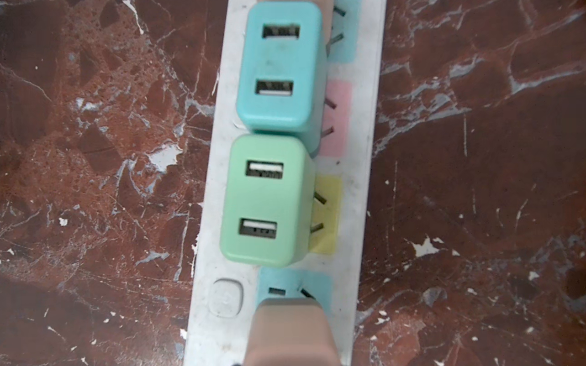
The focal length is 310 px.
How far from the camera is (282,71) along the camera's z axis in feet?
0.34

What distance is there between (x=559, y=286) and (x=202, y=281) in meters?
0.17

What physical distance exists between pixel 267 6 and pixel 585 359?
0.669 ft

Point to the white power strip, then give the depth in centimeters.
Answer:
[354, 193], 14.1 centimeters

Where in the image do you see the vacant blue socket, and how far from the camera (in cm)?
(314, 285), 13.8 cm

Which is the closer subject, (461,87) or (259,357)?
(259,357)

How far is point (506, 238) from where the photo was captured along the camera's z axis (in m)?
0.16

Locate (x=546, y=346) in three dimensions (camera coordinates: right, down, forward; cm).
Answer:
(12.3, 7.5, 14.8)

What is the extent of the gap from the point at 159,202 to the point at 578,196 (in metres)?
0.22

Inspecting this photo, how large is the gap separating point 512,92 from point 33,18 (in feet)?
1.00

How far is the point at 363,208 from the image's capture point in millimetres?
140

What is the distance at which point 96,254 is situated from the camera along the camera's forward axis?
188mm

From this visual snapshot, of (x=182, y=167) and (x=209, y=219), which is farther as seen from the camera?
(x=182, y=167)

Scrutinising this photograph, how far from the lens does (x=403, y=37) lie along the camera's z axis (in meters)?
0.18

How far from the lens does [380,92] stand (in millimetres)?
176

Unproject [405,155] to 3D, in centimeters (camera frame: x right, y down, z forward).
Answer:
(6.1, -1.3, 17.0)

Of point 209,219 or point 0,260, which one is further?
point 0,260

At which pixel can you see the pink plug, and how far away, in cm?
(290, 345), 7.8 cm

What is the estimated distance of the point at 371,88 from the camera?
5.75 inches

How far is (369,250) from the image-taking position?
0.17 m
